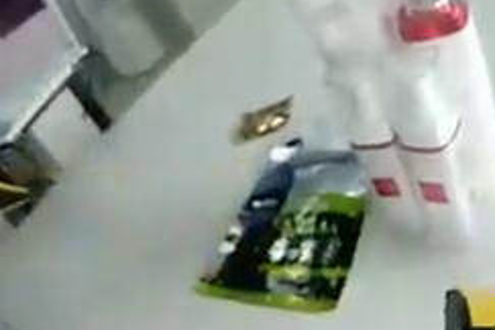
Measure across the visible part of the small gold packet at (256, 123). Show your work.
Physical span ≈ 6.6 cm
Opposite edges: (236, 132), (290, 111)
Span in the image = √((290 - 236)² + (132 - 111)²) = 58 px
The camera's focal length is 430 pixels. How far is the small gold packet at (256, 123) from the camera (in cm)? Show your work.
Depth = focal length · physical span / span in the image = 430 · 6.6 / 58 = 48.9 cm
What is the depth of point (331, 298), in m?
0.238
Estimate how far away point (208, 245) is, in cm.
34.9
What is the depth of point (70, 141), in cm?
193.3
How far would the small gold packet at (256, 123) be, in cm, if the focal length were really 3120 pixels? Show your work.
Depth = focal length · physical span / span in the image = 3120 · 6.6 / 58 = 355.0 cm
